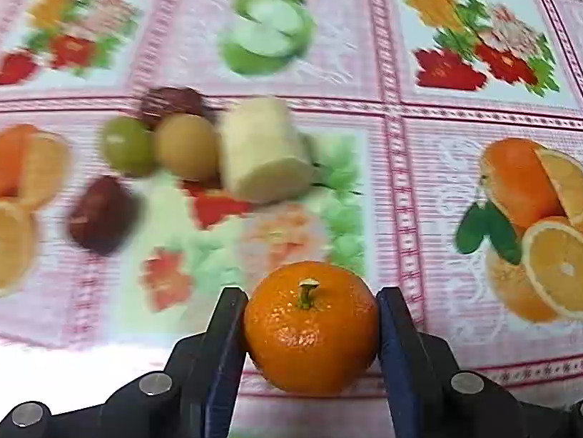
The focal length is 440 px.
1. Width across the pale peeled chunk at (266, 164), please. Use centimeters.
The pale peeled chunk at (266, 164): about 3.1 cm.
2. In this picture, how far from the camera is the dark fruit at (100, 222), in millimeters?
I'd estimate 153 mm.
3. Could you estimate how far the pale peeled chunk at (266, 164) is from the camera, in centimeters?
Its depth is about 15.3 cm.
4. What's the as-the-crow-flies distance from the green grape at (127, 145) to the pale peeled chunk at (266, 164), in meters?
I'd say 0.061 m.
